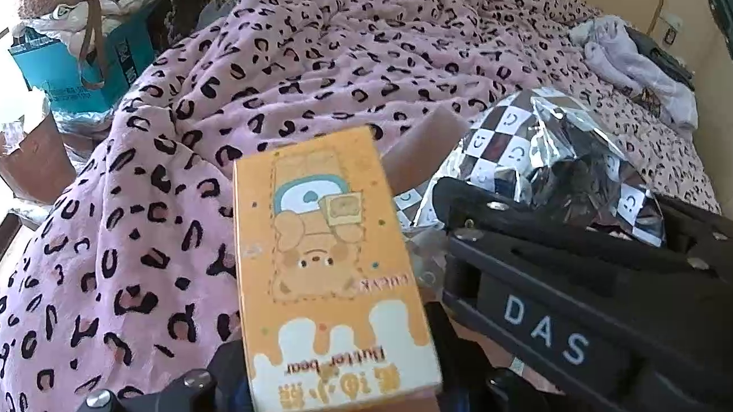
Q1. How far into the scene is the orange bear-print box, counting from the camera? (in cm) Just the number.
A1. 7.9

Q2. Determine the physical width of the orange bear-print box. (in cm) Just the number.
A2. 4.3

